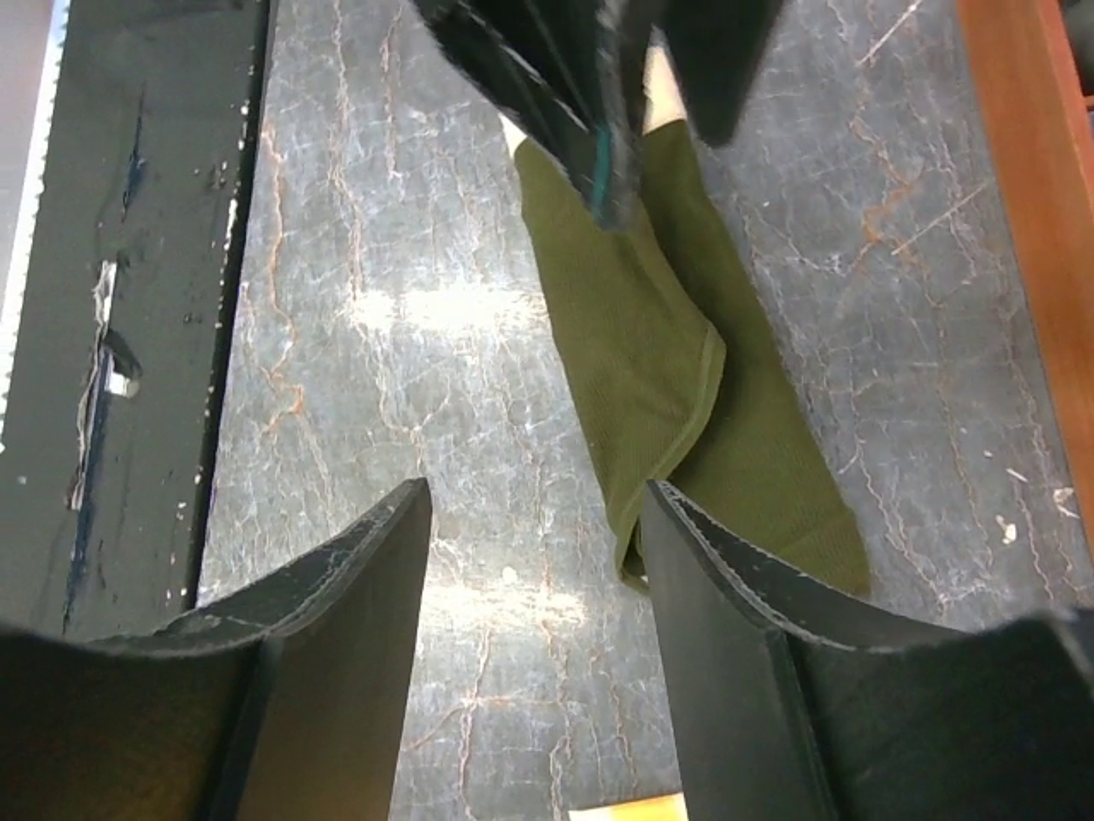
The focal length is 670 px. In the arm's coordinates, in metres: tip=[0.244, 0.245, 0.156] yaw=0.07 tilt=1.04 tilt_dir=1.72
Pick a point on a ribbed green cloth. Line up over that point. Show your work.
Ribbed green cloth: pixel (686, 401)
Going straight down, the gripper lands at: (582, 514)
Offset right in the picture ≈ 0.044 m
Offset up in the picture ≈ 0.044 m
Picture right, in the arm's axes = (cos(yaw), sin(yaw)) = (cos(0.07), sin(0.07)) = (0.998, 0.070)
Picture up, in the arm's axes = (-sin(yaw), cos(yaw)) = (-0.070, 0.998)
Move = offset right × picture right + offset up × picture up = 0.044 × (0.998, 0.070) + 0.044 × (-0.070, 0.998) = (0.041, 0.047) m
Target = tip + move = (0.244, 0.245) + (0.041, 0.047) = (0.285, 0.292) m
Distance to move = √(0.041² + 0.047²) = 0.062 m
Lined up to begin with (within 0.02 m)? 0.062 ≥ 0.02, so no
